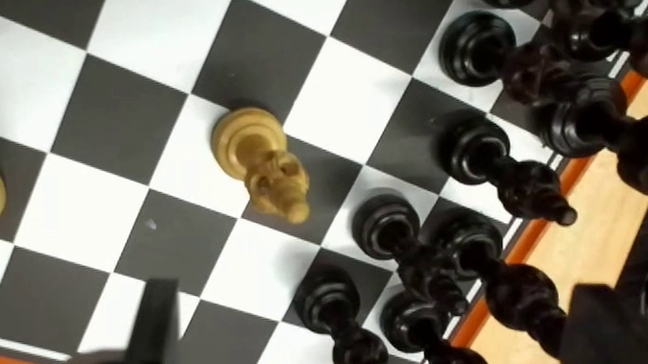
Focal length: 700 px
the point at [623, 76] ↔ the chessboard @ [110, 110] distance: 0.214 meters.
Euclidean distance the point at [167, 163] to the point at [638, 328]: 0.177 meters.
camera range to the chessboard @ [110, 110]: 0.251 meters.
range the point at [464, 288] to the point at [159, 12]: 0.187 meters.
the point at [464, 288] compared to the point at [638, 328], nearer: The point at [638, 328].
